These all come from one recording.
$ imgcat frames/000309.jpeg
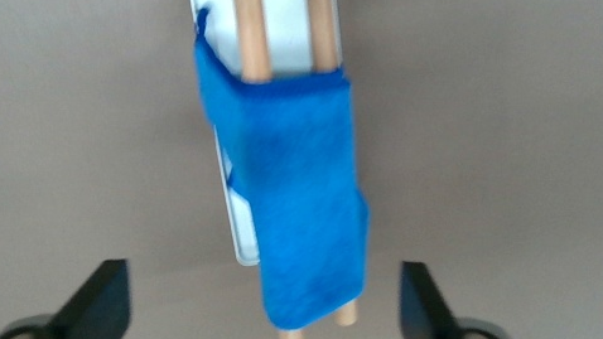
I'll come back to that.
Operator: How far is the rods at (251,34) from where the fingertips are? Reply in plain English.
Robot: Straight-line range from the fingertips to the rods at (251,34): 12.9 cm.
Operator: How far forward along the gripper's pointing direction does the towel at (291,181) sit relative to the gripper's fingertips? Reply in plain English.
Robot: The along-axis distance from the fingertips to the towel at (291,181) works out to 11.5 cm.
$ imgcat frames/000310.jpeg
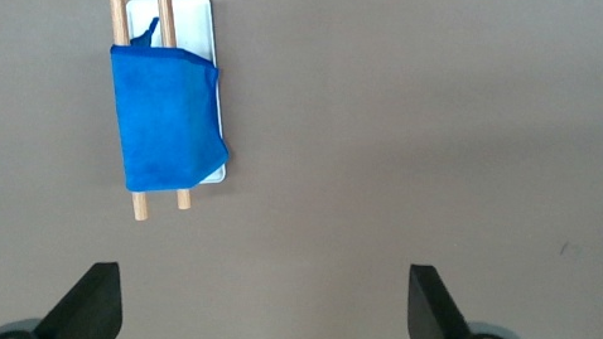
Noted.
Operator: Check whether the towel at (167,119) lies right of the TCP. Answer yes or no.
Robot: no
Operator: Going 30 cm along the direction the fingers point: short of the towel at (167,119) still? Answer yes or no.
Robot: yes
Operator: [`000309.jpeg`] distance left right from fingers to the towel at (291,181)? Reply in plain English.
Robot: The lateral move that lines the hand up with the towel at (291,181) is 0.8 cm right.
